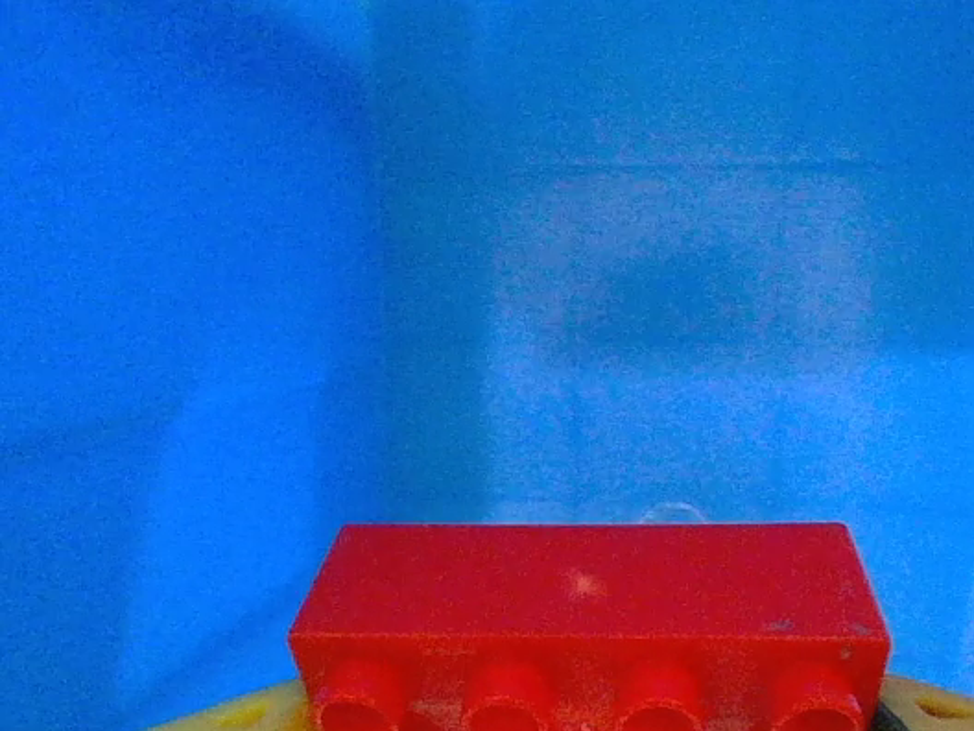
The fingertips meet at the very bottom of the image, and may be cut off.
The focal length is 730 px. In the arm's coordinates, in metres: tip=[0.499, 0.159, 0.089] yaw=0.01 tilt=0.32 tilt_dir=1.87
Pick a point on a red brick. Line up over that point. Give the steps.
Red brick: at (591, 628)
Spot straight below the gripper: (593, 719)
Error right in the image ≈ 0.002 m
Error up in the image ≈ 0.019 m
Image right, in the arm's axes = (cos(yaw), sin(yaw)) = (cos(0.01), sin(0.01)) = (1.000, 0.010)
Image up, in the arm's axes = (-sin(yaw), cos(yaw)) = (-0.010, 1.000)
Move = error right * image right + error up * image up = 0.002 * (1.000, 0.010) + 0.019 * (-0.010, 1.000) = (0.002, 0.019) m
Target = tip + move = (0.499, 0.159) + (0.002, 0.019) = (0.501, 0.178) m
Distance to move = sqrt(0.002^2 + 0.019^2) = 0.019 m
Already lined up (within 0.02 m)? 0.019 < 0.02, so yes
